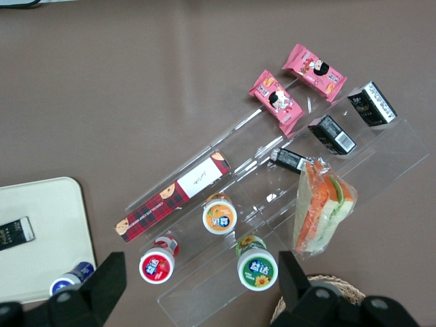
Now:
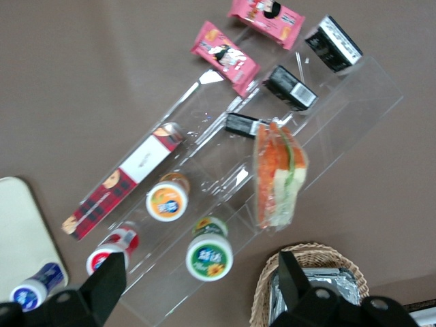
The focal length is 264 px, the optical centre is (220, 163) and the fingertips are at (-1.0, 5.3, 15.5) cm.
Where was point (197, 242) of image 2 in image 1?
[249, 254]
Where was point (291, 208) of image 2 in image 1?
[329, 236]
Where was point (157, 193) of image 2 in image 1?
[213, 208]
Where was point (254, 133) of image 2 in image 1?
[300, 168]
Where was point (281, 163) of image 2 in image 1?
[331, 196]
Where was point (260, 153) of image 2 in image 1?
[313, 185]
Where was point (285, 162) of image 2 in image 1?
[334, 195]
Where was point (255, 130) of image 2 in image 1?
[301, 166]
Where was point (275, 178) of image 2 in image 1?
[324, 207]
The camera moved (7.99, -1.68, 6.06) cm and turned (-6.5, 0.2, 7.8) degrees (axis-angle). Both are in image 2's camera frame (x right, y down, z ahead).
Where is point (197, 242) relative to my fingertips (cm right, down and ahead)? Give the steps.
Same point in image 1: (249, 254)
Lens distortion: small
With the camera's turn undone = (249, 254) rotated by (6.5, -0.2, -7.8) degrees = (257, 217)
Disparity in x = 257 - 197 = 60 px
Pixels from centre = 257 - 220 = 37 px
Depth = (focal length * move right - pixels from centre * move ahead) / disparity = (264 * 7.99 - 37 * 6.06) / 60 = (2109.36 - 224.22) / 60 = 1885.14 / 60 = 31.4 cm
Right of the camera = (x - centre x) * depth / focal length = (197 - 220) * 31.4 / 264 = -2.7 cm
Down from the camera = (y - centre y) * depth / focal length = (242 - 163) * 31.4 / 264 = 9.4 cm
From the fingertips = (right, down, depth) - fingertips = (-2.7, 9.4, 31.4) - (-1.0, 5.3, 15.5) = (-1.7, 4.1, 15.9) cm
Is that point where the fingertips would close? no
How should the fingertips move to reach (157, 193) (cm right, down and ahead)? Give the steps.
Same point in image 1: (213, 208)
Lens distortion: small
With the camera's turn undone = (213, 208) rotated by (6.5, -0.2, -7.8) degrees = (216, 178)
Disparity in x = 216 - 157 = 59 px
Pixels from centre = 216 - 220 = -4 px
Depth = (focal length * move right - pixels from centre * move ahead) / disparity = (264 * 7.99 - (-4) * 6.06) / 59 = (2109.36 - (-24.24)) / 59 = 2133.6 / 59 = 36.2 cm
Right of the camera: about -8.8 cm
Down from the camera: about 4.0 cm
From the fingertips = (right, down, depth) - fingertips = (-8.8, 4.0, 36.2) - (-1.0, 5.3, 15.5) = (-7.8, -1.3, 20.7) cm
Is that point where the fingertips would close? no
